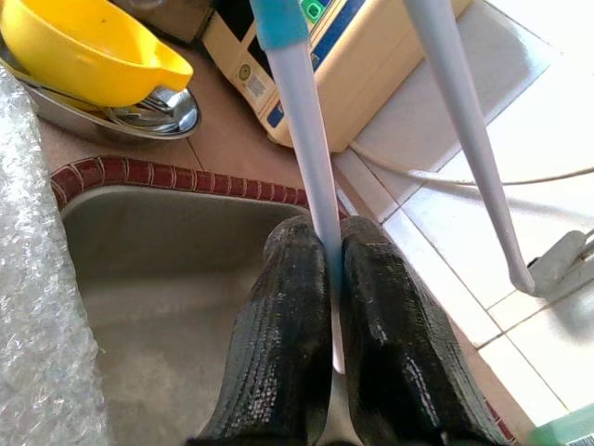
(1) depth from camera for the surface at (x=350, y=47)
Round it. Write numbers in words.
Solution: Thirty-six centimetres
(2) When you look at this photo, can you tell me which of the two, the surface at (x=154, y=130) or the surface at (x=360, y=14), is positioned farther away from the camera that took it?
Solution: The surface at (x=360, y=14)
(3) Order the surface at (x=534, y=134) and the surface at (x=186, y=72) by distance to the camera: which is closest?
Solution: The surface at (x=186, y=72)
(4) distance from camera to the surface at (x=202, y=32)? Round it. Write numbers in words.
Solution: Forty-nine centimetres
